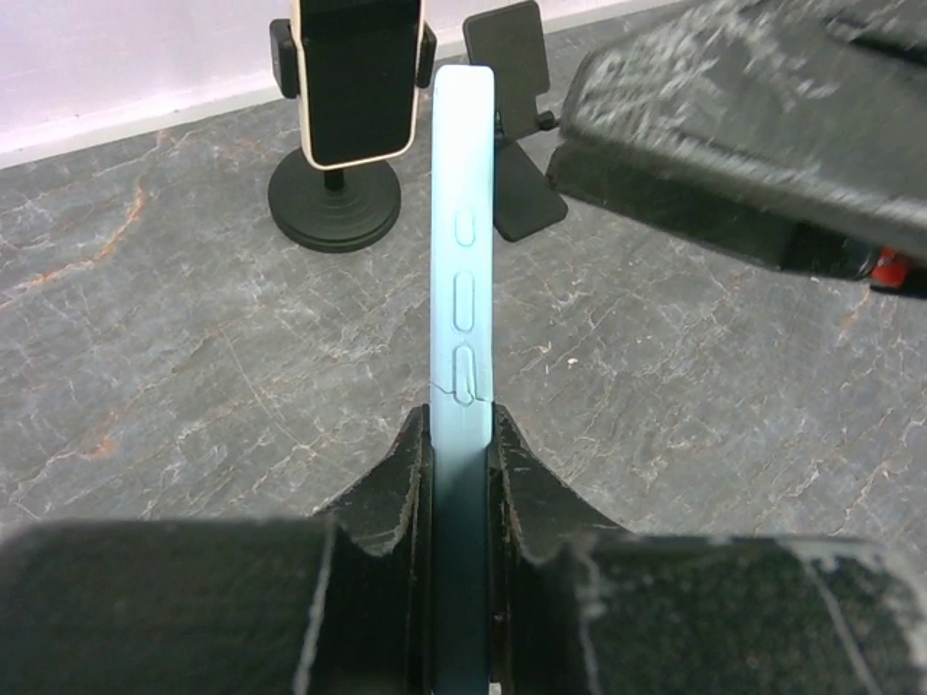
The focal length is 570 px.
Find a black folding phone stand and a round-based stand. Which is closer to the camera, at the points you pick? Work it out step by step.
Black folding phone stand: at (503, 36), depth ≈ 42.5 cm
Round-based stand: at (339, 210), depth ≈ 47.2 cm
Compare the depths: 42.5 < 47.2
Closer: black folding phone stand
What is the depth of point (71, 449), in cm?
38.6
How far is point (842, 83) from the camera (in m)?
0.08
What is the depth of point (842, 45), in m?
0.07
